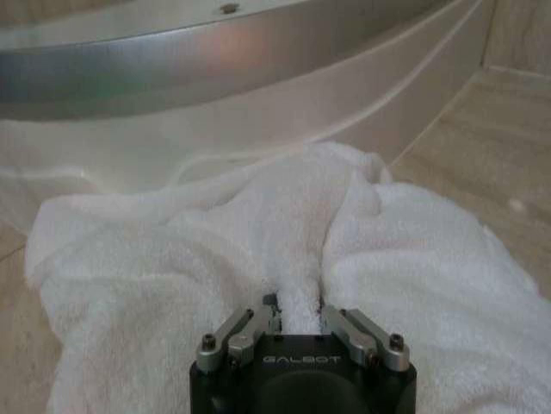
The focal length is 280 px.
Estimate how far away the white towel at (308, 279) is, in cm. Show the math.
True span ≈ 42.4 cm
Edges: (27, 279), (529, 279)
Span in pixels = 529 - 27 = 502 px
Distance from the camera = focal length · true span / span in pixels = 280 · 42.4 / 502 = 23.6 cm
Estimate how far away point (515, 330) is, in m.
0.182
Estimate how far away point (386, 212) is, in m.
0.254
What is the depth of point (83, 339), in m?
0.184
